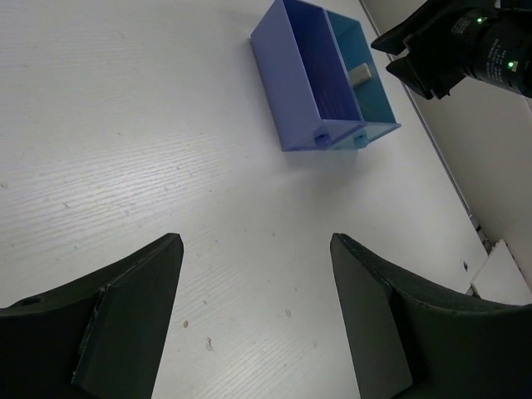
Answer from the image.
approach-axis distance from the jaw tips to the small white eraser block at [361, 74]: 33.7 centimetres
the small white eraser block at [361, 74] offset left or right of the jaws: Right 13.5 centimetres
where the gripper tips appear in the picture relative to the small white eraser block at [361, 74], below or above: Below
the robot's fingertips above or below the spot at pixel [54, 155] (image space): Below
